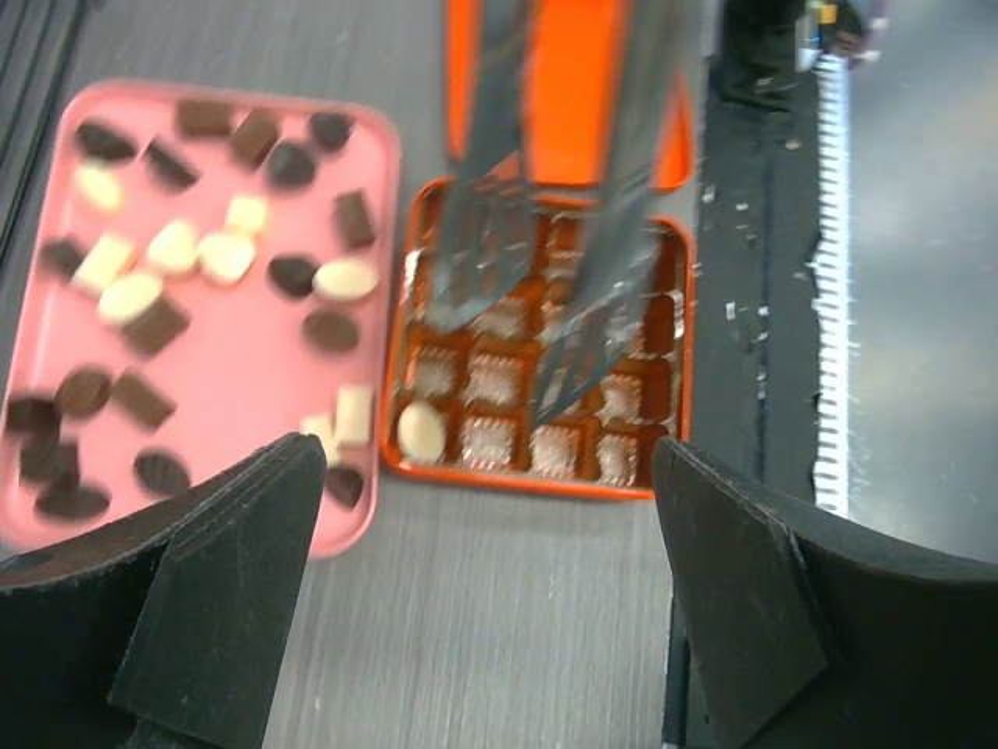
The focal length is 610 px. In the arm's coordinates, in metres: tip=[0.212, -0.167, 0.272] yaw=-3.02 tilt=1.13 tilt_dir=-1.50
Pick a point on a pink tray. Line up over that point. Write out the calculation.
Pink tray: at (240, 375)
Going straight down, the gripper lands at: (445, 505)
Error right in the image: about -0.133 m
Error up in the image: about 0.081 m
Image right, in the arm's axes = (cos(yaw), sin(yaw)) = (cos(-3.02), sin(-3.02)) = (-0.993, -0.121)
Image up, in the arm's axes = (-sin(yaw), cos(yaw)) = (0.121, -0.993)
Move = error right * image right + error up * image up = -0.133 * (-0.993, -0.121) + 0.081 * (0.121, -0.993) = (0.142, -0.064) m
Goal = tip + move = (0.212, -0.167) + (0.142, -0.064) = (0.354, -0.231) m
Distance to move = sqrt(0.142^2 + (-0.064)^2) = 0.156 m
Lined up to begin with (within 0.02 m)? 0.156 >= 0.02, so no
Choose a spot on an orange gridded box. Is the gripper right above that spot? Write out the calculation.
Orange gridded box: at (473, 373)
Going straight down, the gripper lands at: (445, 505)
Error right in the image: about 0.017 m
Error up in the image: about 0.087 m
Image right, in the arm's axes = (cos(yaw), sin(yaw)) = (cos(-3.02), sin(-3.02)) = (-0.993, -0.121)
Image up, in the arm's axes = (-sin(yaw), cos(yaw)) = (0.121, -0.993)
Move = error right * image right + error up * image up = 0.017 * (-0.993, -0.121) + 0.087 * (0.121, -0.993) = (-0.006, -0.088) m
Goal = tip + move = (0.212, -0.167) + (-0.006, -0.088) = (0.206, -0.255) m
Distance to move = sqrt((-0.006)^2 + (-0.088)^2) = 0.088 m
Lined up (within 0.02 m)? 0.088 >= 0.02, so no
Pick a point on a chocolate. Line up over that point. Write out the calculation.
Chocolate: at (133, 394)
Going straight down, the gripper lands at: (445, 505)
Error right in the image: about -0.191 m
Error up in the image: about 0.064 m
Image right, in the arm's axes = (cos(yaw), sin(yaw)) = (cos(-3.02), sin(-3.02)) = (-0.993, -0.121)
Image up, in the arm's axes = (-sin(yaw), cos(yaw)) = (0.121, -0.993)
Move = error right * image right + error up * image up = -0.191 * (-0.993, -0.121) + 0.064 * (0.121, -0.993) = (0.197, -0.040) m
Goal = tip + move = (0.212, -0.167) + (0.197, -0.040) = (0.409, -0.207) m
Distance to move = sqrt(0.197^2 + (-0.040)^2) = 0.201 m
Lined up to begin with (within 0.02 m)? 0.201 >= 0.02, so no
